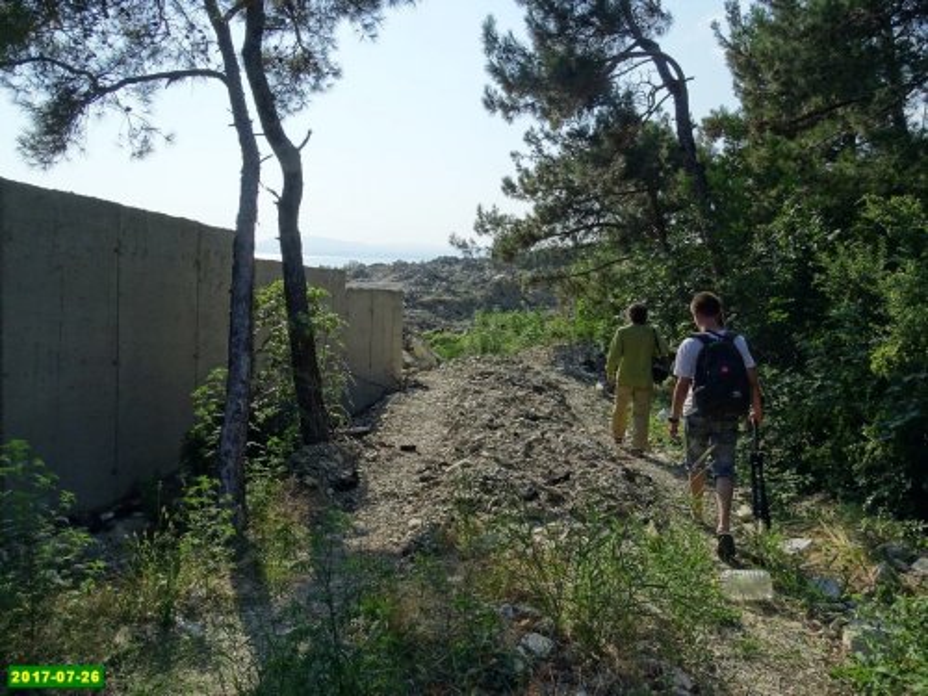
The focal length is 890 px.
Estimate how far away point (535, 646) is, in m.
4.102
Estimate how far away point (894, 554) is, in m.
6.074
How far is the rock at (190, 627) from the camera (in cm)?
466.4
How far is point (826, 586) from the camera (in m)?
5.488
